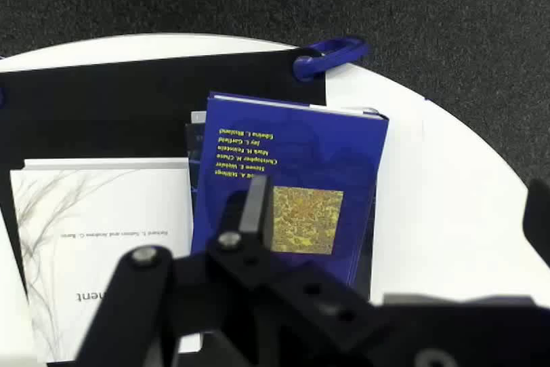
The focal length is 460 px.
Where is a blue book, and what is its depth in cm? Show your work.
Location: (311, 145)
Edges: (200, 165), (372, 199)
Size in pixels = √((372 − 200)² + (199 − 165)²) = 175 px
Real size ≈ 18.3 cm
Depth = focal length × real size ÷ size in pixels = 460 × 18.3 ÷ 175 = 48.1 cm
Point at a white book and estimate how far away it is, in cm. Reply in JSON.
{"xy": [101, 206], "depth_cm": 49.3}
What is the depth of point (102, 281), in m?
0.518
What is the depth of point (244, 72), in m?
0.513
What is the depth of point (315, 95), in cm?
53.6
